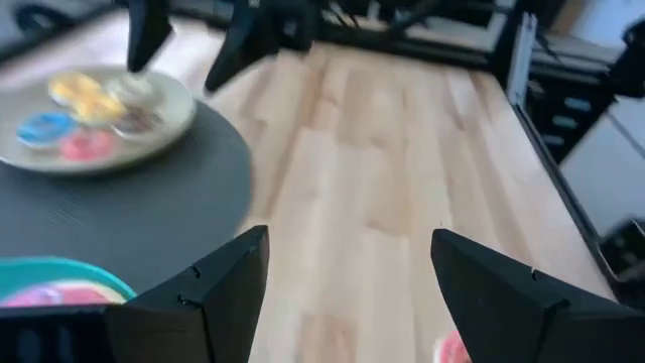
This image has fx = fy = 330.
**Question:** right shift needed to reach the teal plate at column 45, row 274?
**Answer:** no

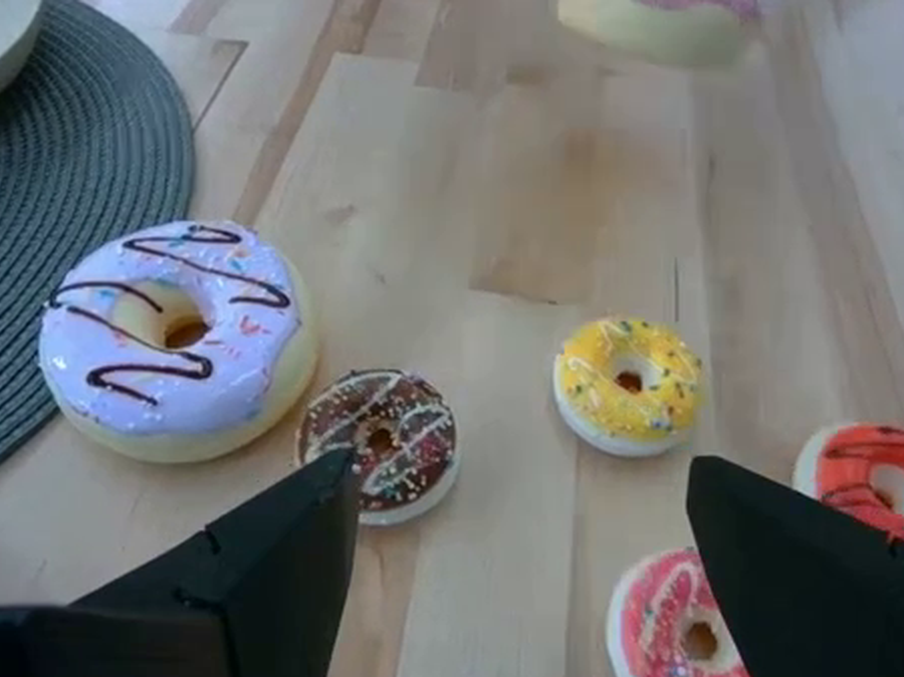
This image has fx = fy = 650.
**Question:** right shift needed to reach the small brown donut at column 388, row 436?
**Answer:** no

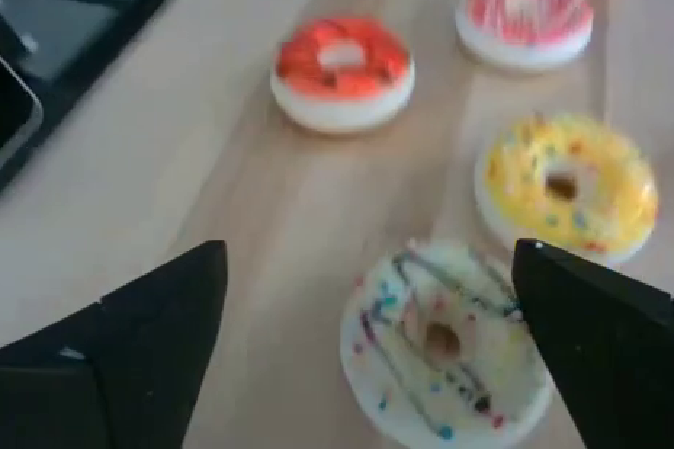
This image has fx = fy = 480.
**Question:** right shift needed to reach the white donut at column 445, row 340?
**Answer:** yes

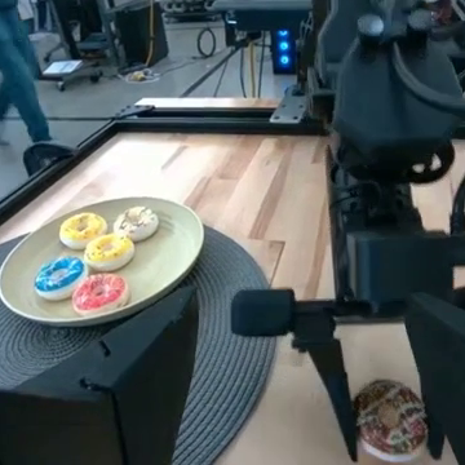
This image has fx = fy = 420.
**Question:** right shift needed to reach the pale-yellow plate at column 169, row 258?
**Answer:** no

